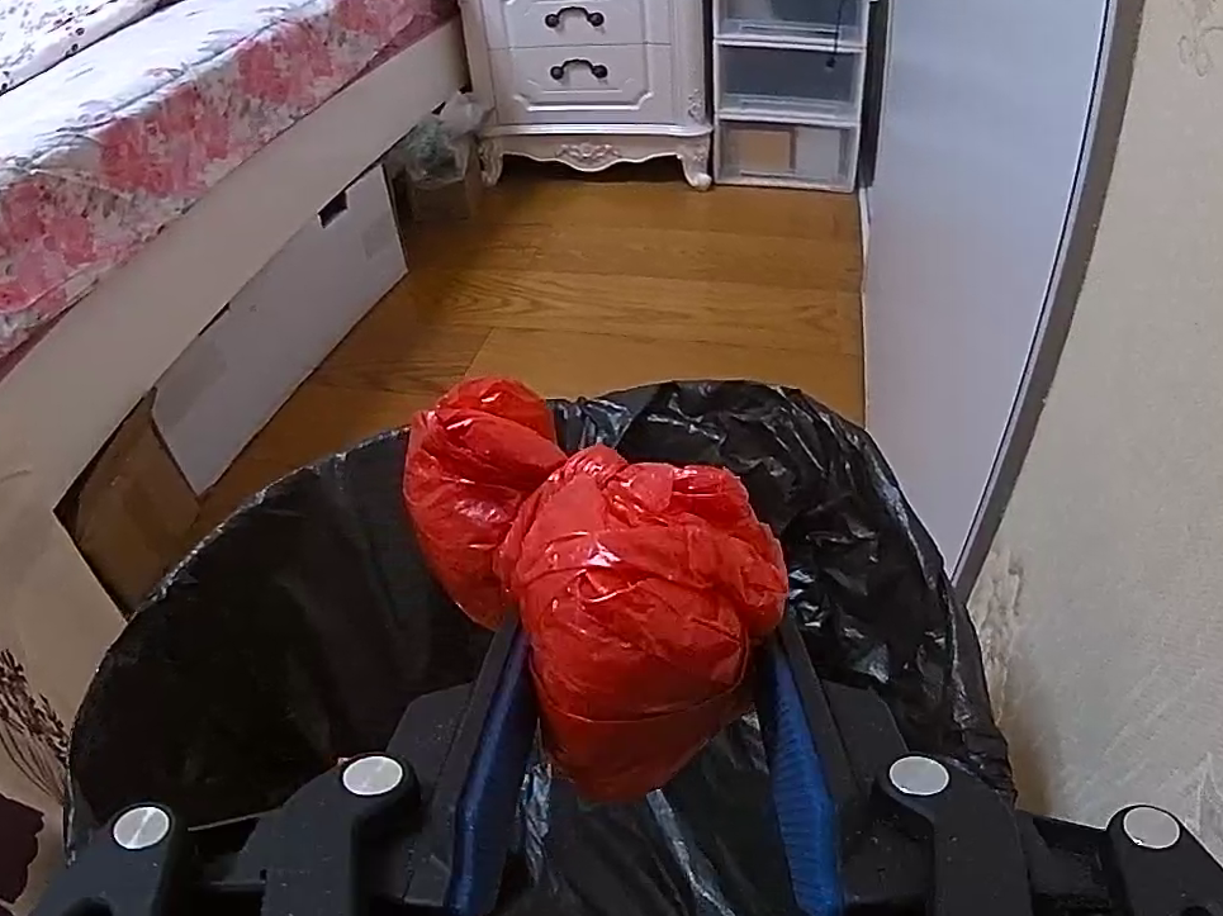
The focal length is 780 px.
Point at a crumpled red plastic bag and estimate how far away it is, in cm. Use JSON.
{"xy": [636, 596], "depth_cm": 9.5}
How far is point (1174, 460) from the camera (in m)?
0.170
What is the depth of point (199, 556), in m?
0.242
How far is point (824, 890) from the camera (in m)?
0.064
